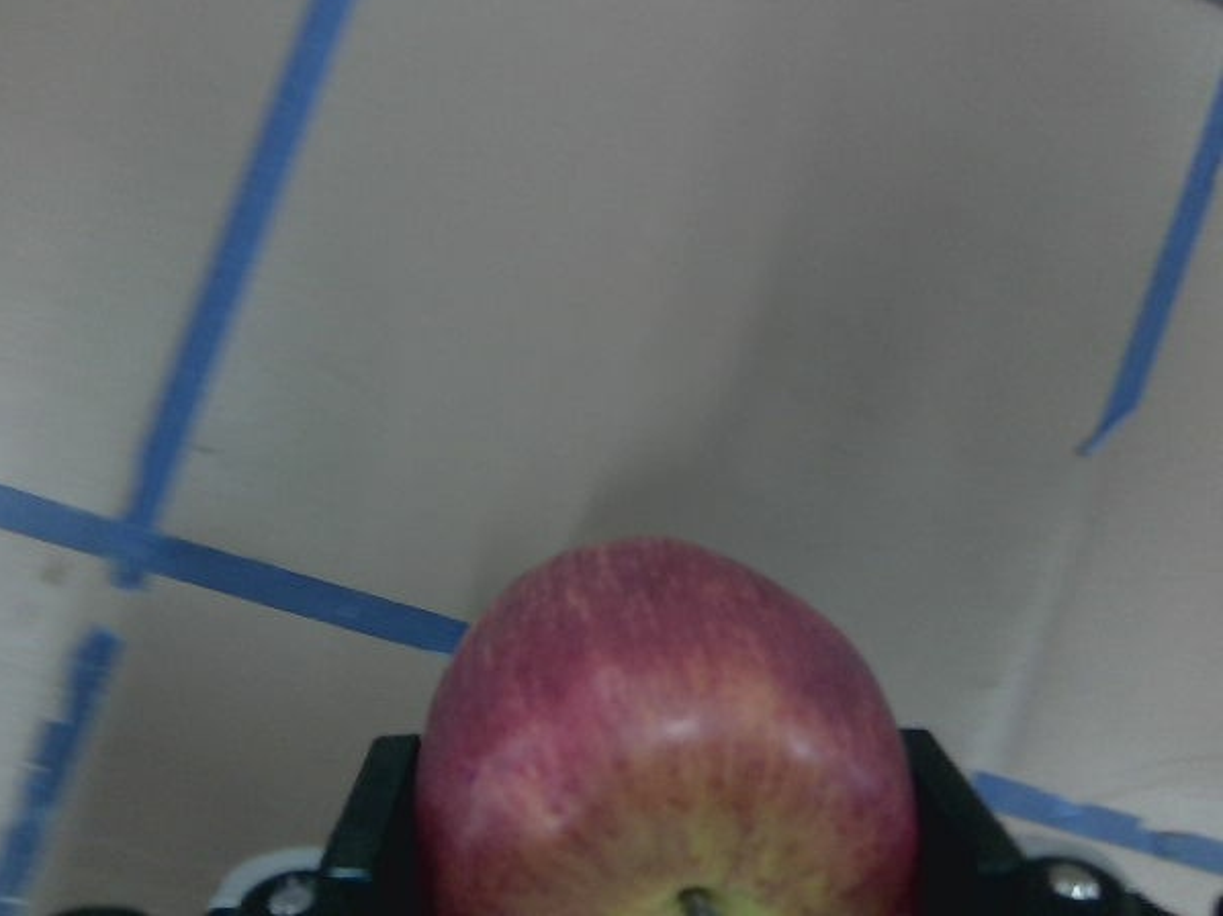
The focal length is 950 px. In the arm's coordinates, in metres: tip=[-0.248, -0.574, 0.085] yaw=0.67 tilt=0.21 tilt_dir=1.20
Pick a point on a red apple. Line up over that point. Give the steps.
Red apple: pixel (657, 741)
Where the gripper would land: (647, 769)
Offset right in the picture ≈ -0.006 m
Offset up in the picture ≈ 0.016 m
Picture right, in the arm's axes = (cos(yaw), sin(yaw)) = (cos(0.67), sin(0.67)) = (0.784, 0.621)
Picture up, in the arm's axes = (-sin(yaw), cos(yaw)) = (-0.621, 0.784)
Move = offset right * picture right + offset up * picture up = -0.006 * (0.784, 0.621) + 0.016 * (-0.621, 0.784) = (-0.015, 0.009) m
Goal = tip + move = (-0.248, -0.574) + (-0.015, 0.009) = (-0.263, -0.565) m
Length of the move = sqrt((-0.015)^2 + 0.009^2) = 0.017 m
Lined up already (within 0.02 m)? 0.017 < 0.02, so yes
